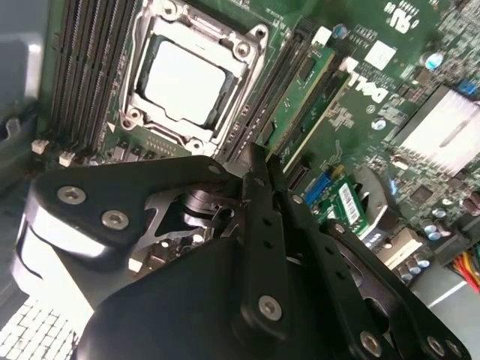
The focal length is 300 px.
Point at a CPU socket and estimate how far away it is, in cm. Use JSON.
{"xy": [193, 71], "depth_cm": 17.9}
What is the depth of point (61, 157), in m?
0.208
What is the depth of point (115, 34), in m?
0.178
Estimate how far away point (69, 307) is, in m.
0.071
